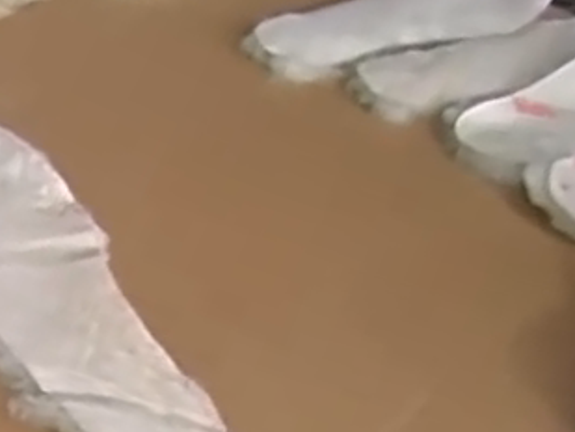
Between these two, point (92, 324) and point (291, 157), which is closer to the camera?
point (92, 324)

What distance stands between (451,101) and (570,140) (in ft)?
0.279

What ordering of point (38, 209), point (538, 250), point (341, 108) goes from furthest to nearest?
1. point (341, 108)
2. point (538, 250)
3. point (38, 209)

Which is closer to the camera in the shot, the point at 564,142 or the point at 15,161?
the point at 15,161

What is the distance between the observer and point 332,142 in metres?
0.850

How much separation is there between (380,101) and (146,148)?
0.600 feet

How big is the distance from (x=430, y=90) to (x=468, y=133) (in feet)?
0.181

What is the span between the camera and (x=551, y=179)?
750mm

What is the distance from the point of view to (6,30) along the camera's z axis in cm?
86.1

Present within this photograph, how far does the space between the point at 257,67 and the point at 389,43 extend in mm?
104

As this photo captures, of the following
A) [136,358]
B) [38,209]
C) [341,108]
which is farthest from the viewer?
[341,108]

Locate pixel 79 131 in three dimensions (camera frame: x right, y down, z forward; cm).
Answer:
(-16.0, -6.5, 88.3)

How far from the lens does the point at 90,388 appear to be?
1.793ft

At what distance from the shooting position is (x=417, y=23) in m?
0.917

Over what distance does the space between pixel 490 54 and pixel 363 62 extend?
0.360 feet

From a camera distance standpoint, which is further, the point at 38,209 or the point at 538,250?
the point at 538,250

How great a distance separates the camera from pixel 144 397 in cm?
55.1

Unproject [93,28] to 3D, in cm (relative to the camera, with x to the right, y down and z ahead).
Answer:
(-14.5, -14.1, 85.9)

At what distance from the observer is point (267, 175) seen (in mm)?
868

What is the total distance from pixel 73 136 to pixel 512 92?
32.7 centimetres

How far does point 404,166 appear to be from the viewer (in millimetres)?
828

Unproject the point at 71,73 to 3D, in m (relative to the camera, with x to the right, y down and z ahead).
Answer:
(-0.164, -0.108, 0.869)

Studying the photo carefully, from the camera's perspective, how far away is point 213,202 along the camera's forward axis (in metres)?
0.879
